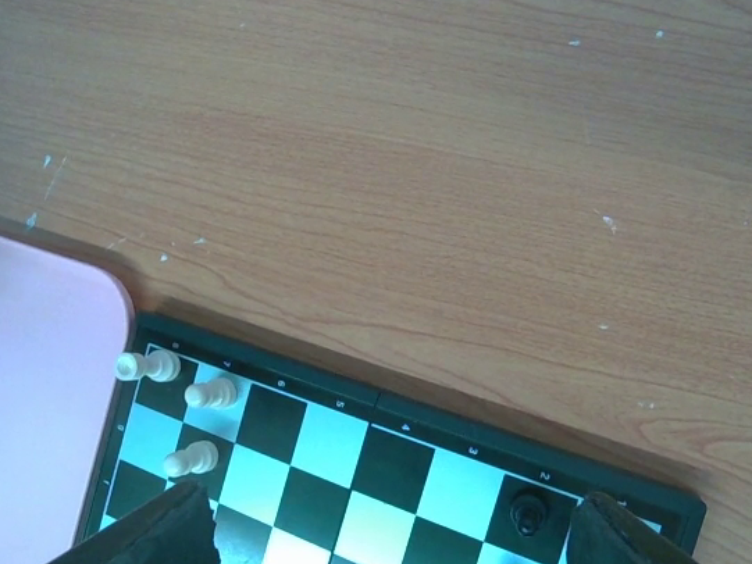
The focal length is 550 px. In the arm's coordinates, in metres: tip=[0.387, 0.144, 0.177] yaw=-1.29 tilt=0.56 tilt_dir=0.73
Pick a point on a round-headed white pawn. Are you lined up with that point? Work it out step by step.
Round-headed white pawn: pixel (217, 395)
Where the gripper would land: (491, 415)
Error right in the image: about -0.126 m
Error up in the image: about 0.008 m
Image right, in the arm's axes = (cos(yaw), sin(yaw)) = (cos(-1.29), sin(-1.29)) = (0.277, -0.961)
Image up, in the arm's axes = (-sin(yaw), cos(yaw)) = (0.961, 0.277)
Move = error right * image right + error up * image up = -0.126 * (0.277, -0.961) + 0.008 * (0.961, 0.277) = (-0.027, 0.123) m
New position = tip + move = (0.387, 0.144) + (-0.027, 0.123) = (0.360, 0.267) m
Distance to move = sqrt((-0.027)^2 + 0.123^2) = 0.126 m
Lined up (within 0.02 m)? 0.126 >= 0.02, so no
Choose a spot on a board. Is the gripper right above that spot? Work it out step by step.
Board: pixel (359, 499)
Where the gripper would land: (491, 415)
Error right in the image: about -0.059 m
Error up in the image: about -0.039 m
Image right, in the arm's axes = (cos(yaw), sin(yaw)) = (cos(-1.29), sin(-1.29)) = (0.277, -0.961)
Image up, in the arm's axes = (-sin(yaw), cos(yaw)) = (0.961, 0.277)
Move = error right * image right + error up * image up = -0.059 * (0.277, -0.961) + (-0.039) * (0.961, 0.277) = (-0.054, 0.046) m
New position = tip + move = (0.387, 0.144) + (-0.054, 0.046) = (0.333, 0.190) m
Distance to move = sqrt((-0.054)^2 + 0.046^2) = 0.071 m
Lined up (within 0.02 m)? 0.071 >= 0.02, so no
